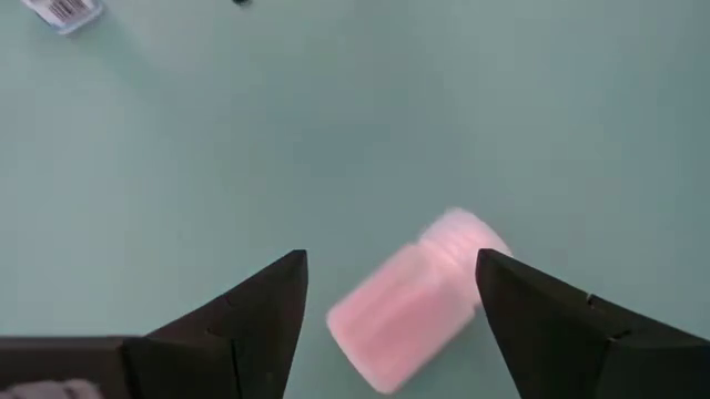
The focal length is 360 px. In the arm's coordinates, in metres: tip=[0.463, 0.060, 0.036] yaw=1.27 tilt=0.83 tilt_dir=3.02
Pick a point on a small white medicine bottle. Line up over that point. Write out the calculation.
Small white medicine bottle: pixel (413, 302)
Where the gripper would land: (396, 278)
Gap right in the picture ≈ 0.006 m
Gap up in the picture ≈ -0.009 m
Picture right, in the arm's axes = (cos(yaw), sin(yaw)) = (cos(1.27), sin(1.27)) = (0.296, 0.955)
Picture up, in the arm's axes = (-sin(yaw), cos(yaw)) = (-0.955, 0.296)
Move = gap right × picture right + gap up × picture up = 0.006 × (0.296, 0.955) + (-0.009) × (-0.955, 0.296) = (0.010, 0.003) m
New position = tip + move = (0.463, 0.060) + (0.010, 0.003) = (0.473, 0.063) m
Distance to move = √(0.010² + 0.003²) = 0.010 m
Lined up before the move (within 0.02 m)? 0.010 < 0.02, so yes
